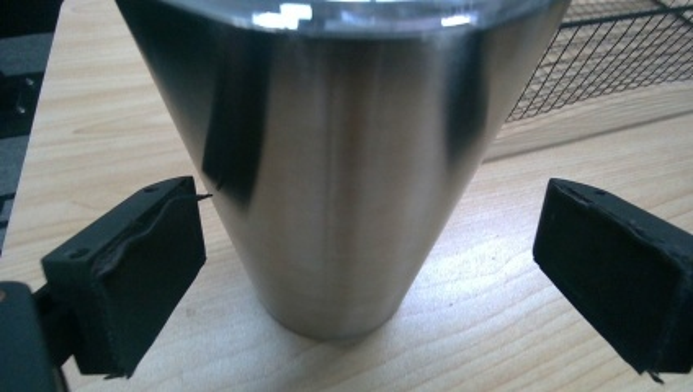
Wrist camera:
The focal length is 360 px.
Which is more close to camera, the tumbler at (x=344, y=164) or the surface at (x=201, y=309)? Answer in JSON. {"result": "tumbler at (x=344, y=164)"}
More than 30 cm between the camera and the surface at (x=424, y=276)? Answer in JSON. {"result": false}
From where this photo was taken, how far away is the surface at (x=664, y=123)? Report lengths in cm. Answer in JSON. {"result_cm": 27.7}
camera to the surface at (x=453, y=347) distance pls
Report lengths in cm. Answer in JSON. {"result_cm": 17.5}
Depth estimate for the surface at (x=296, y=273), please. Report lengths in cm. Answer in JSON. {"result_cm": 11.0}
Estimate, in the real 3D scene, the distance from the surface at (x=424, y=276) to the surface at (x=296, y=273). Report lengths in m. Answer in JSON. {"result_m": 0.106}
